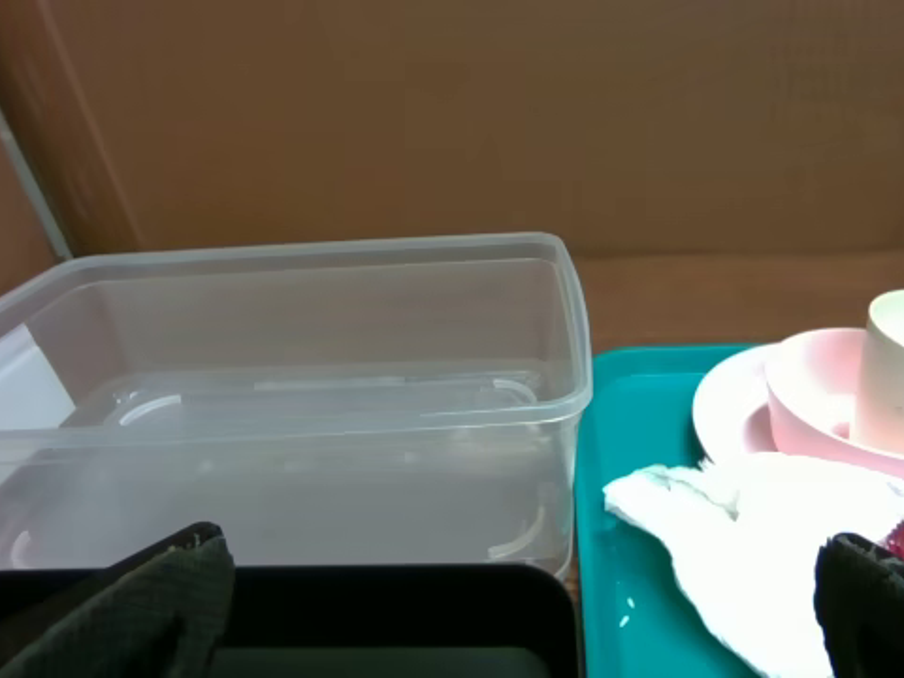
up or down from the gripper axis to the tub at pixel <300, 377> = down
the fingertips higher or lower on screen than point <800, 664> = higher
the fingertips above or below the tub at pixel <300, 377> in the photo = below
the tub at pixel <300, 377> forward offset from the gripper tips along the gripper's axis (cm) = 30.0
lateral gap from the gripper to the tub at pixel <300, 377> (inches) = left: 6.2
